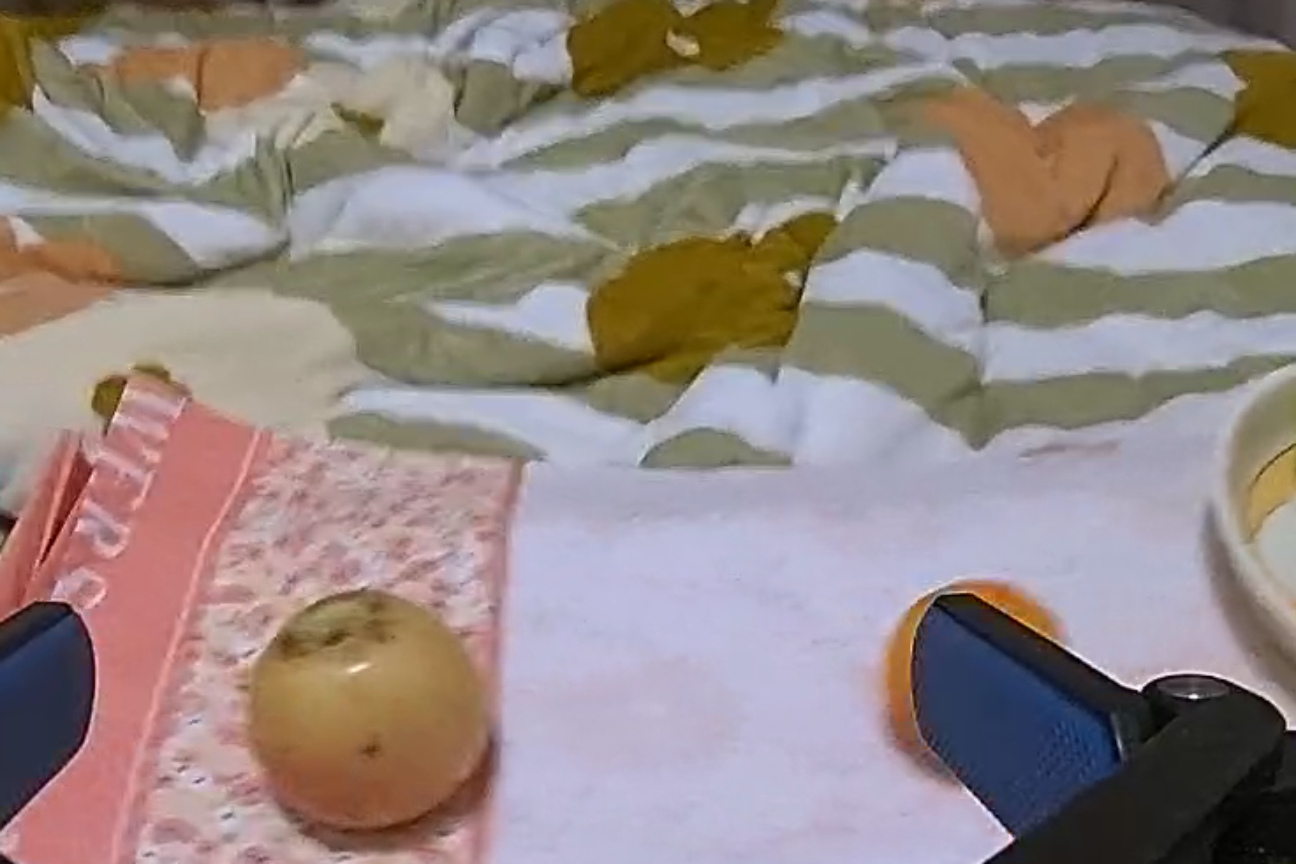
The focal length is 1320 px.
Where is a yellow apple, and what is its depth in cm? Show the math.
Position in the image: (365, 710)
Edges: (244, 715), (492, 707)
Apparent size = √((492 − 244)² + (715 − 707)²) = 248 px
Physical size ≈ 7.4 cm
Distance = focal length × physical size ÷ apparent size = 1320 × 7.4 ÷ 248 = 39.4 cm
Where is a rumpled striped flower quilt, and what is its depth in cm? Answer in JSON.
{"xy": [324, 213], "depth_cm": 106.1}
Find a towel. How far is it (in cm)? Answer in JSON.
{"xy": [678, 725], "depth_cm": 41.2}
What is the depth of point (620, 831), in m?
0.380
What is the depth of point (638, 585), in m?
0.468
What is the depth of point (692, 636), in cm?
44.5
